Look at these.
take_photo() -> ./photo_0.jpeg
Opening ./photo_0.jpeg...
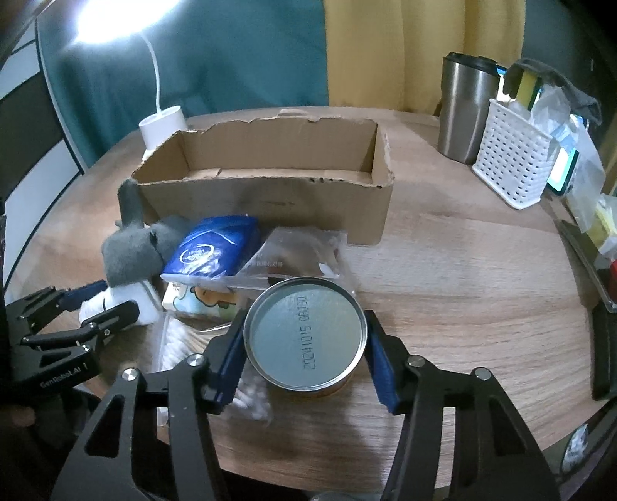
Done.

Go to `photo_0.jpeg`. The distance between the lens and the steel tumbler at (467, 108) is 217 mm.
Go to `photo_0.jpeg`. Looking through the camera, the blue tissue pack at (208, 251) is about 154 mm away.
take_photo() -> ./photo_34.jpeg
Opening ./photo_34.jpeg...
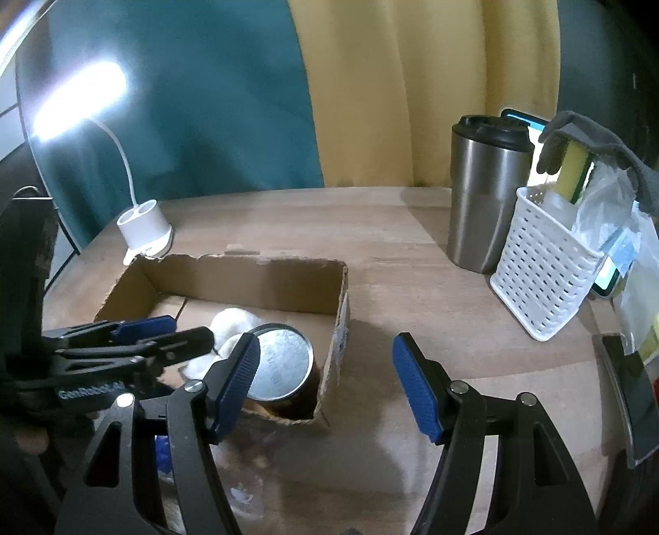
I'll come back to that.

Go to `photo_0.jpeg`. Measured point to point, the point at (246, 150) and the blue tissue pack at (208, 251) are 163 mm apart.
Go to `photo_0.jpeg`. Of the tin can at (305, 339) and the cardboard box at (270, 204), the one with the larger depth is the cardboard box.
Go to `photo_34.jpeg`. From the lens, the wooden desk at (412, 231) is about 329 mm away.
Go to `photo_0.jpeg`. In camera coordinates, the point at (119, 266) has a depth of 138 mm.
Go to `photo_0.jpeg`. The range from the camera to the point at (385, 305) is 164 mm.
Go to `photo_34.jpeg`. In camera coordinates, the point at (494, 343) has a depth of 191 mm.
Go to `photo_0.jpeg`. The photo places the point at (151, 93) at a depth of 416 mm.
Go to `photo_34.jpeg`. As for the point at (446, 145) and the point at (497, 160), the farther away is the point at (446, 145).
